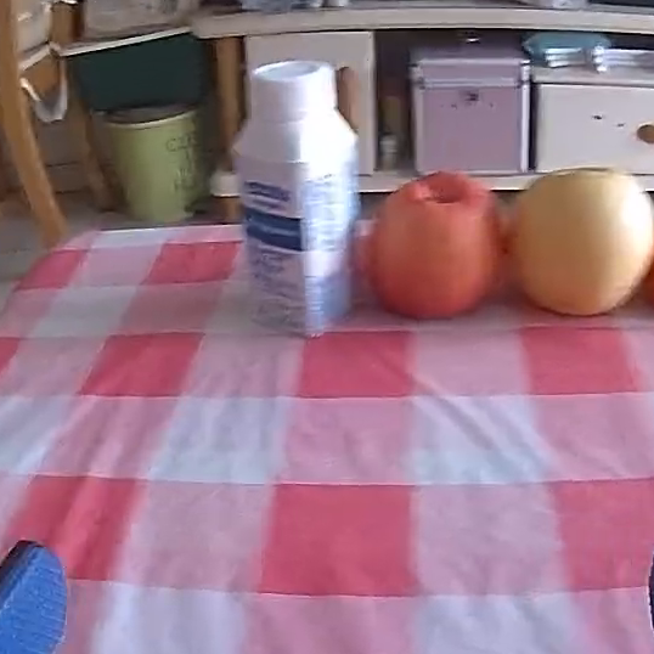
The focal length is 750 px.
> Using the wrist camera's axes, express the position of the white bottle at (x=299, y=206) relative to the red apple at (x=434, y=248) as left/right, up/down and forward/back distances. I need it in meters. No need to be exact.
left 0.07 m, then up 0.02 m, then back 0.02 m
> Is the white bottle less than 0.092 m wide from edge to edge?
yes
> Is the 0.03 m finger gap too small to fit the red apple?
yes
